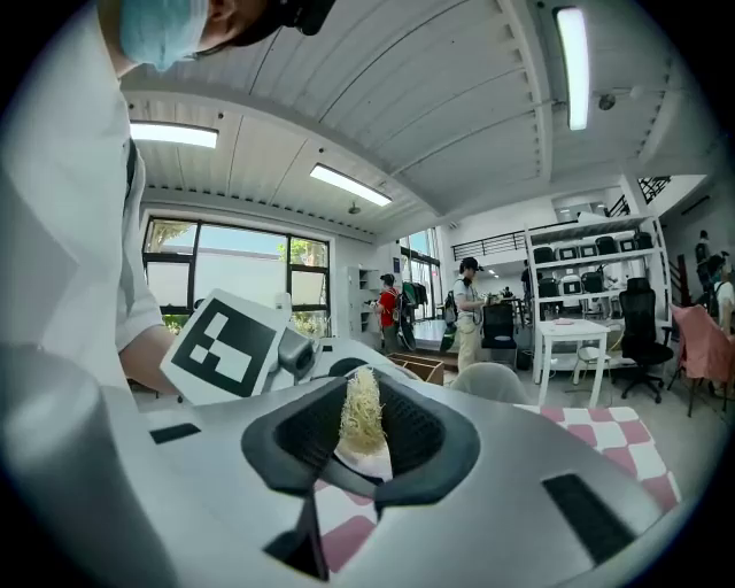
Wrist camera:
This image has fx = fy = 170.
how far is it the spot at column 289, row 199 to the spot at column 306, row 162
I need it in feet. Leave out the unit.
3.0

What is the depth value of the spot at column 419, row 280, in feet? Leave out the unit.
16.9

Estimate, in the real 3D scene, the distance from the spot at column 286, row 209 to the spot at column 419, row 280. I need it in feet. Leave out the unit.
13.2

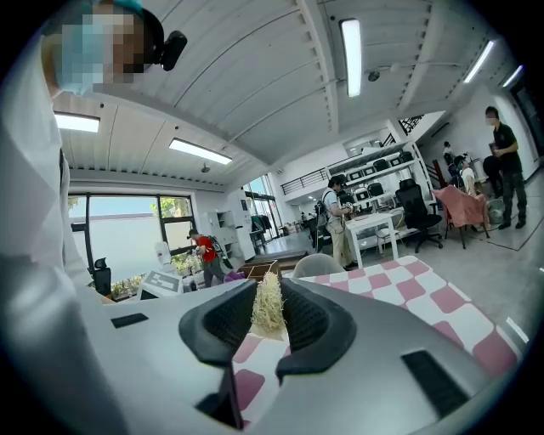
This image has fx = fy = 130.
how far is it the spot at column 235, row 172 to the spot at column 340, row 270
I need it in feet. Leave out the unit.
12.3

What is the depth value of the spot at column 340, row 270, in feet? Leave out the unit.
2.3

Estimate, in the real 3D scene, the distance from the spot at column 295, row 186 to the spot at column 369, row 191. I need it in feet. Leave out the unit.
10.6

